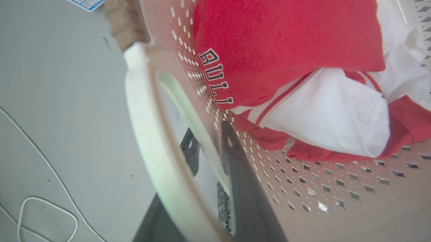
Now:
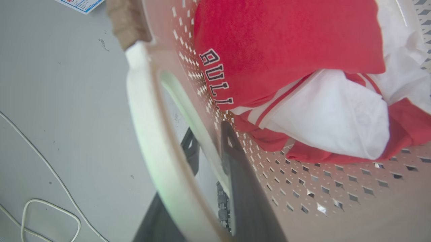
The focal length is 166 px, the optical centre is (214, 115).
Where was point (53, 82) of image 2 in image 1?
[55, 80]
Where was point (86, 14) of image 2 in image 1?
[90, 12]
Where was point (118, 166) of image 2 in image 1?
[117, 165]
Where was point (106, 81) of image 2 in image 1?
[107, 80]
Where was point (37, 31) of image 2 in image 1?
[40, 28]
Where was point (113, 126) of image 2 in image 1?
[113, 124]
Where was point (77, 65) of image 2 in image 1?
[79, 63]
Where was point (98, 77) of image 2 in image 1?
[99, 75]
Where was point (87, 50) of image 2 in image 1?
[89, 48]
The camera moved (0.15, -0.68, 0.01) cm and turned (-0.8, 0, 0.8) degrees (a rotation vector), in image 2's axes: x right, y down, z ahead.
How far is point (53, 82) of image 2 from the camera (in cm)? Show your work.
Match in image 1: (55, 80)
Lens distortion: too large to triangulate
Depth by eye ~ 48.5 cm
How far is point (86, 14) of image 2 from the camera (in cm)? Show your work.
Match in image 1: (90, 12)
Lens distortion: too large to triangulate
Depth by eye ~ 43.3 cm
